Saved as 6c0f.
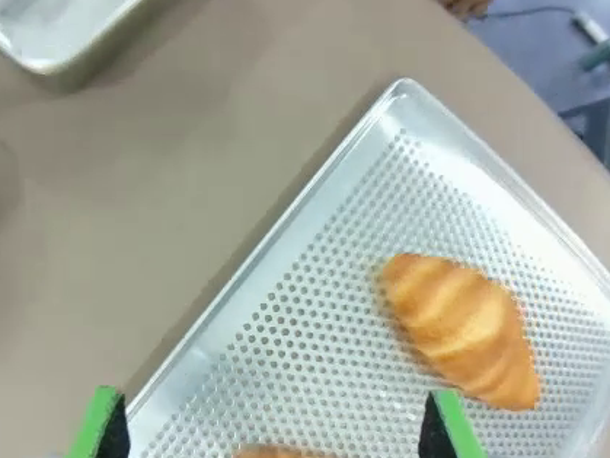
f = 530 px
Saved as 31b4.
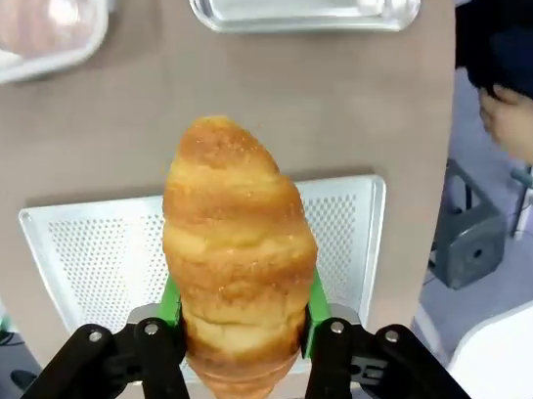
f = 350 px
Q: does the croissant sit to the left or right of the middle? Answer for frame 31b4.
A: left
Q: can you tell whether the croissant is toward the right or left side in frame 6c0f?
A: right
